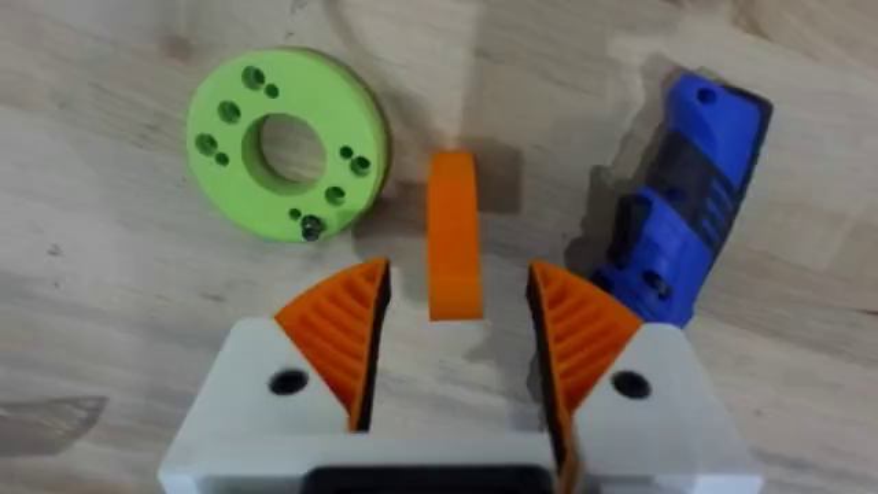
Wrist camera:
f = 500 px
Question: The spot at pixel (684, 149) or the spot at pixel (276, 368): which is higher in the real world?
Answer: spot at pixel (276, 368)

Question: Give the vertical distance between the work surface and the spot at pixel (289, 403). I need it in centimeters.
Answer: 17.4

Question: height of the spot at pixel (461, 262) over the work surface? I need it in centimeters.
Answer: 8.0

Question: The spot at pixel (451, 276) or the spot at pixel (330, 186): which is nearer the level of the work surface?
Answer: spot at pixel (330, 186)

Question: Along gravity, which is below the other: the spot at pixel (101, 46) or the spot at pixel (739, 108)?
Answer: spot at pixel (101, 46)

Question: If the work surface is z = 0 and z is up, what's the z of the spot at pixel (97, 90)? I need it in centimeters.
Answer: 0.0

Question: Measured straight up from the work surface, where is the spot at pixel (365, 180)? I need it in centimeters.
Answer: 1.9

